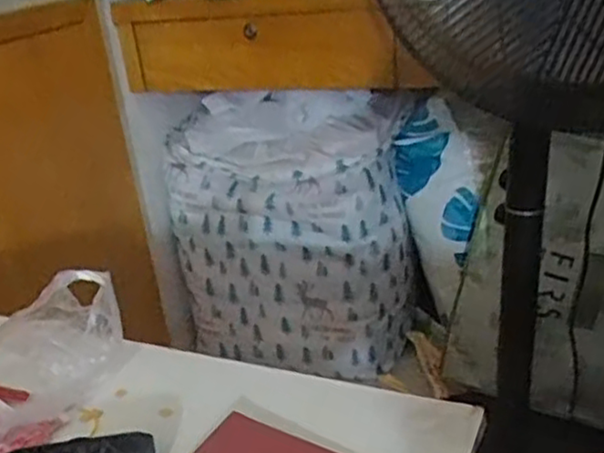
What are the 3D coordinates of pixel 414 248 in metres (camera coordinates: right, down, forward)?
(0.241, 0.049, 1.504)

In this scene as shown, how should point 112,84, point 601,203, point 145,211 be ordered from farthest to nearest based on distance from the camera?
point 145,211 → point 112,84 → point 601,203

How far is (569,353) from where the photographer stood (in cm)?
118.6

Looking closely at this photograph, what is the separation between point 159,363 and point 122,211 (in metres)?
0.857

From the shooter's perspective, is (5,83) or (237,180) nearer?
(5,83)

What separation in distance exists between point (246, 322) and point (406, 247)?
1.231 feet

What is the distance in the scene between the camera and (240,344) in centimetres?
149.8

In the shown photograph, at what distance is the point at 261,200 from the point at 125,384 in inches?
31.76

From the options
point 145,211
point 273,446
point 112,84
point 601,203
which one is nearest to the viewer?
point 273,446

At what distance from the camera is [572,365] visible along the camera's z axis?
119.5cm

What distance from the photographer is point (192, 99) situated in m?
1.470

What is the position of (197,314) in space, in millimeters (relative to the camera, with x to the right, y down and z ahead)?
(-232, 194, 1520)

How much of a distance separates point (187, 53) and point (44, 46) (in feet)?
0.932

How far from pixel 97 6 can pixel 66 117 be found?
0.655 feet

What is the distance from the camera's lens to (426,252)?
1.491 metres

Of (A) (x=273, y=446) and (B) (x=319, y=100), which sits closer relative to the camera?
(A) (x=273, y=446)

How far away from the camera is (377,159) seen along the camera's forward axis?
53.69 inches

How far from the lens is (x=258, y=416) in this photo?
0.542m

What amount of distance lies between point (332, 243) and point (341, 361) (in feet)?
0.888

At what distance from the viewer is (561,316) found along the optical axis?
1.160 metres

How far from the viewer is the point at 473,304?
130.4 cm

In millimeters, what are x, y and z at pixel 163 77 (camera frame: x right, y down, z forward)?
(-276, -291, 1411)

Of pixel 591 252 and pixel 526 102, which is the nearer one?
pixel 526 102
